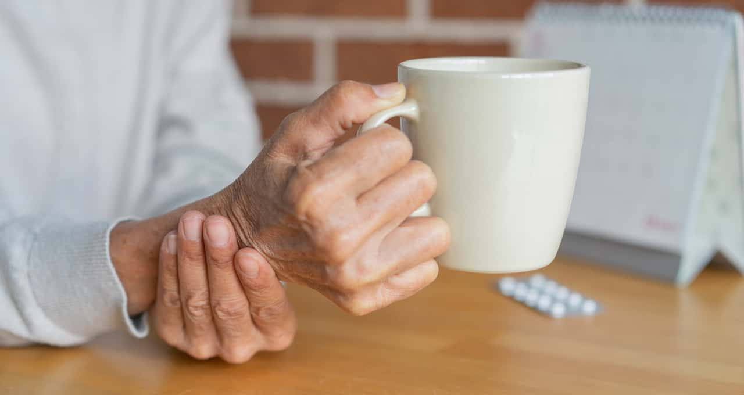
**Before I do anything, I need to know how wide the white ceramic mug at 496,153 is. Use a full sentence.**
For the white ceramic mug at 496,153, the width is 105 mm.

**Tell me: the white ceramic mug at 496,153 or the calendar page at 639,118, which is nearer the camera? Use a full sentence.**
Of the white ceramic mug at 496,153 and the calendar page at 639,118, nearest the camera position is the white ceramic mug.

